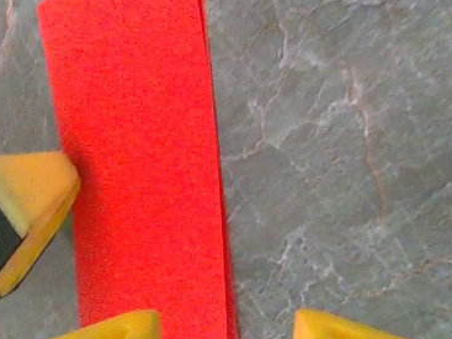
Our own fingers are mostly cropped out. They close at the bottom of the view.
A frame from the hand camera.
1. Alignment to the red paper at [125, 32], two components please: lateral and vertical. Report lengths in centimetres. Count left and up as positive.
(4.0, 3.2)
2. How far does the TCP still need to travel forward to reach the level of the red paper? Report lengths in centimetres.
12.0
